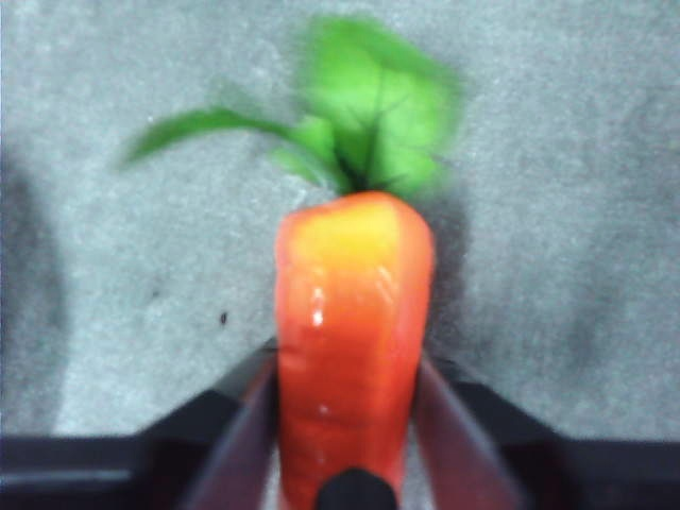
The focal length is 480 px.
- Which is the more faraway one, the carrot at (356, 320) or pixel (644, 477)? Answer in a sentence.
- That would be the carrot at (356, 320).
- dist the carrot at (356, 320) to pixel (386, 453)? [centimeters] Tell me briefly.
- Estimated: 2.9 cm.
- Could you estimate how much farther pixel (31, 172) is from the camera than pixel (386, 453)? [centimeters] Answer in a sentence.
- My estimate is 6.8 cm.
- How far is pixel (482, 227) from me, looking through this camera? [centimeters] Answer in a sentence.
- I'd say 13.8 cm.
